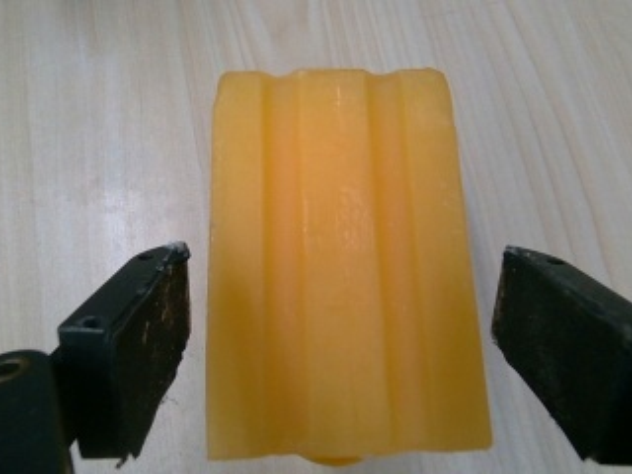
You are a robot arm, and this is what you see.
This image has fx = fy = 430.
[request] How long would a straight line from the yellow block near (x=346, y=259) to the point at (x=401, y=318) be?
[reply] 2.1 centimetres.
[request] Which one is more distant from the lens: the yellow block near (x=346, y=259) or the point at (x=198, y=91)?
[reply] The point at (x=198, y=91).
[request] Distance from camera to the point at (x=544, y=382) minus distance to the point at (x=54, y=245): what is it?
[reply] -11.3 centimetres.
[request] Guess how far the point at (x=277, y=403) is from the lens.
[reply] 10.6 centimetres.
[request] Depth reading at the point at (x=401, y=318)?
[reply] 11.1 centimetres.
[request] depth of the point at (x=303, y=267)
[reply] 11.3 centimetres.
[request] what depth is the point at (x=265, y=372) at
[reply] 10.7 centimetres.
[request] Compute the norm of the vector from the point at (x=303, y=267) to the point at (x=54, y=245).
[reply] 14.6 centimetres.
